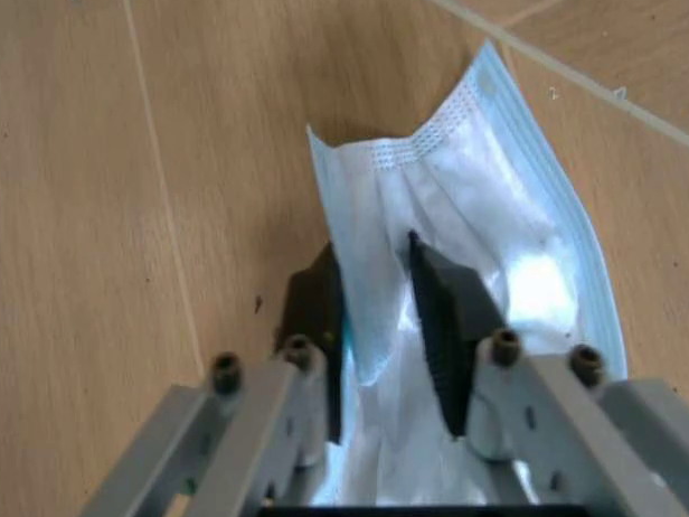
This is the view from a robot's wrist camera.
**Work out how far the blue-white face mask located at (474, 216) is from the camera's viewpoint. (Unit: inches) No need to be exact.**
I'd estimate 5 in.

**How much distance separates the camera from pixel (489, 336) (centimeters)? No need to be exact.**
Roughly 9 cm from the viewpoint.

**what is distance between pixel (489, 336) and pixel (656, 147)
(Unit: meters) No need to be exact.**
The distance is about 0.10 m.

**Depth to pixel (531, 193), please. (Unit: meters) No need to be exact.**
Around 0.13 m.

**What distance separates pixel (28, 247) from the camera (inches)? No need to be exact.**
6 in.

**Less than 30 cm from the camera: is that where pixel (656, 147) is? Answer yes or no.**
yes

